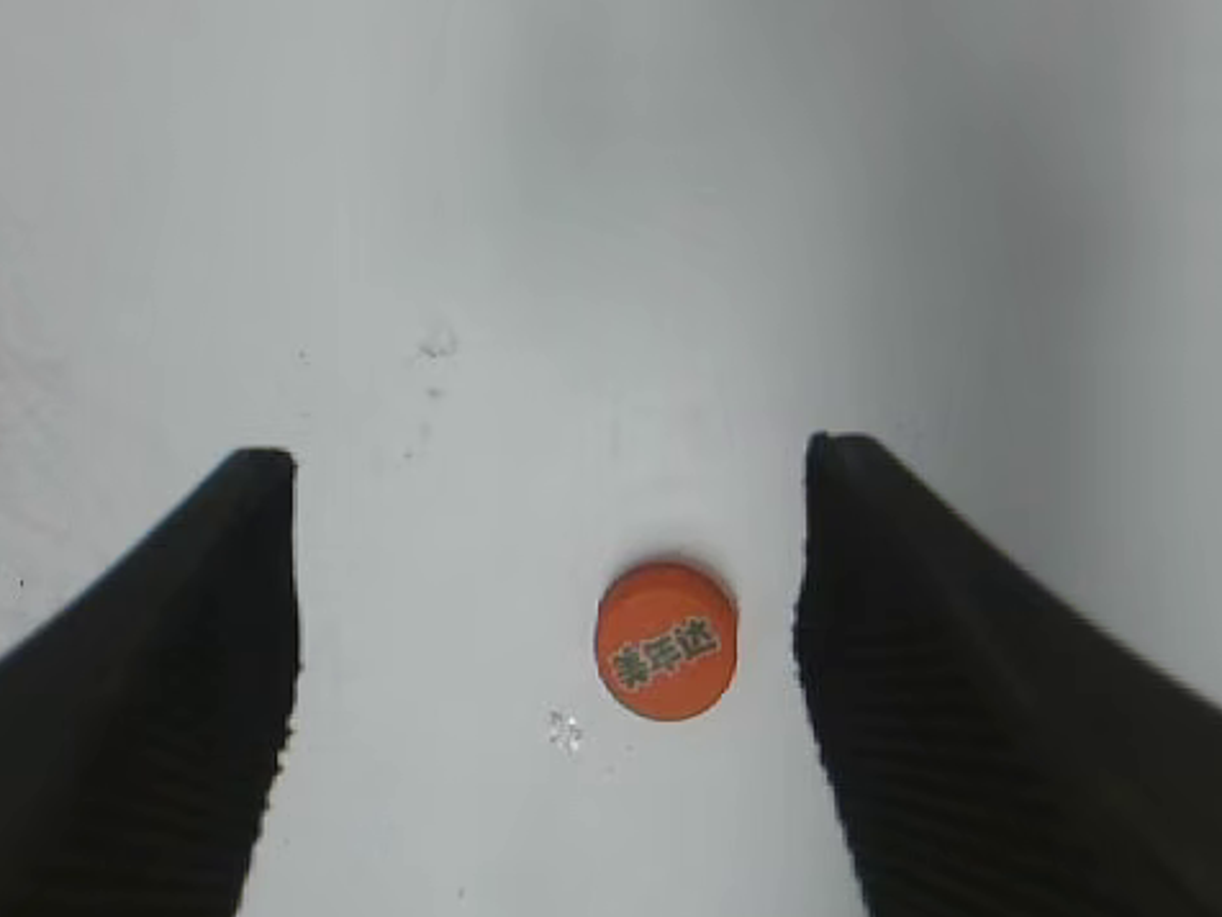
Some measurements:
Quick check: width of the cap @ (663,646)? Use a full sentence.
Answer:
To grasp the cap @ (663,646), the gripper must open about 2.9 centimeters.
